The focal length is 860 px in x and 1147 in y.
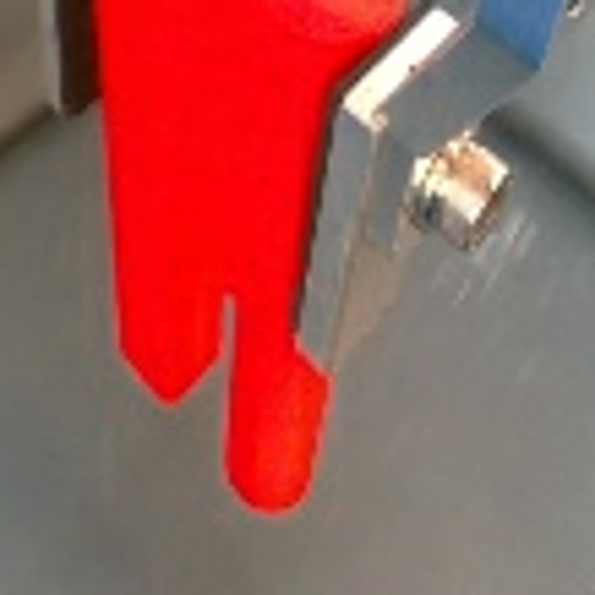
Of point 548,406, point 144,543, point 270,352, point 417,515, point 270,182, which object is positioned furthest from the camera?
point 548,406

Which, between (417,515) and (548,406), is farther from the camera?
(548,406)

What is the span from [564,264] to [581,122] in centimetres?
3.8

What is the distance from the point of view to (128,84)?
5.71 inches

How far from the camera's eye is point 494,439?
272 mm

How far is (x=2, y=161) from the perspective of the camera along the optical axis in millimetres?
286

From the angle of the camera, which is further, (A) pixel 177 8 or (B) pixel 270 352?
(B) pixel 270 352

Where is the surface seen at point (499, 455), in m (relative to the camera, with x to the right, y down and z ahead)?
(0.060, 0.036, 0.269)

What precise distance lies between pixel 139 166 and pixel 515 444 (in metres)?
0.160

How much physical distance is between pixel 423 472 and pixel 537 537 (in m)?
0.035

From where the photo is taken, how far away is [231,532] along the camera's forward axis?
0.787 ft

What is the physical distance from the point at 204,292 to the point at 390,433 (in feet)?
0.372

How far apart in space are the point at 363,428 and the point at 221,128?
143 millimetres

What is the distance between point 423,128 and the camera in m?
0.106

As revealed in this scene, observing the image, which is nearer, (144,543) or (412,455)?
(144,543)

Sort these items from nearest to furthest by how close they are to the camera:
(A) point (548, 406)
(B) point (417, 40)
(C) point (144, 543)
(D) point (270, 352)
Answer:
(B) point (417, 40), (D) point (270, 352), (C) point (144, 543), (A) point (548, 406)

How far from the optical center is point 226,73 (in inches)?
5.00

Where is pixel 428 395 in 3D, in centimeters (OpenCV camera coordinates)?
(4.0, 2.3, 27.5)

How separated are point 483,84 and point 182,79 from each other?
0.049 m

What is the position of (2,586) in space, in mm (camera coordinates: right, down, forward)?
(-79, 58, 218)

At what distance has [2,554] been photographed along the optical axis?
8.75 inches

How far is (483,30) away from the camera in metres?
0.106

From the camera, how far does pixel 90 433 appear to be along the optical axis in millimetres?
245
